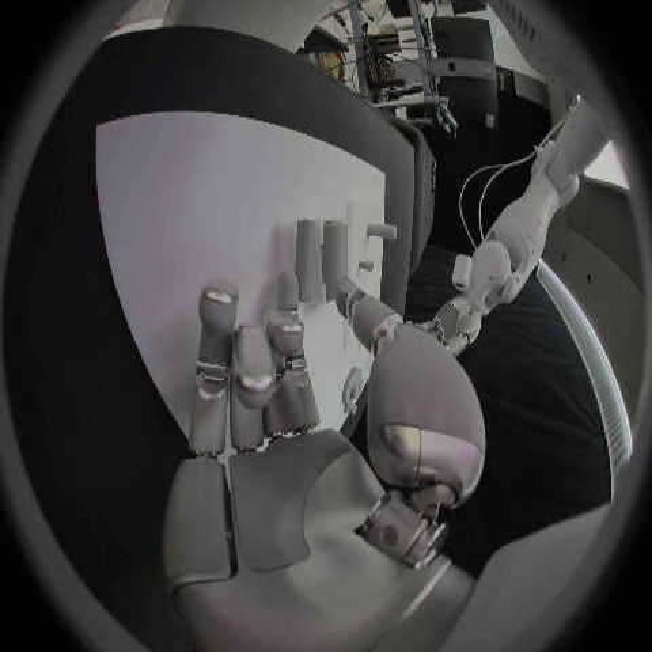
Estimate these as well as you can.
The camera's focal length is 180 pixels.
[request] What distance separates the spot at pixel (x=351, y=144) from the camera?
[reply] 0.192m.
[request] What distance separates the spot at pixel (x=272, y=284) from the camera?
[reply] 0.145m.
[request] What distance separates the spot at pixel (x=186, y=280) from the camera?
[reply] 0.091m.
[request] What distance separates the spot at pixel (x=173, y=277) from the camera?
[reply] 0.084m.
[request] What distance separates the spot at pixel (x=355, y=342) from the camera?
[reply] 0.315m.
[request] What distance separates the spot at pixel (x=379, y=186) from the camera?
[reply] 0.280m.
